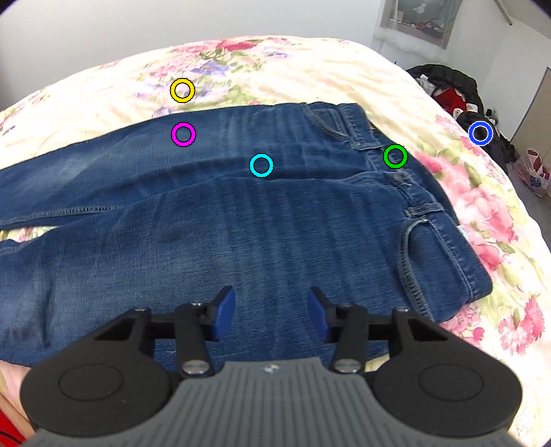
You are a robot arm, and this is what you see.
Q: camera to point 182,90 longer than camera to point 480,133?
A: No
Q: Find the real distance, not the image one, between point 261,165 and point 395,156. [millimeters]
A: Roughly 212 mm
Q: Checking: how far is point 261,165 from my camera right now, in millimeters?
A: Roughly 316 mm
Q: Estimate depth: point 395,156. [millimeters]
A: Roughly 358 mm
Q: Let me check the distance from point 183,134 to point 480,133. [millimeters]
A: Roughly 1734 mm
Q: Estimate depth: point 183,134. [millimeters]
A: Roughly 368 mm
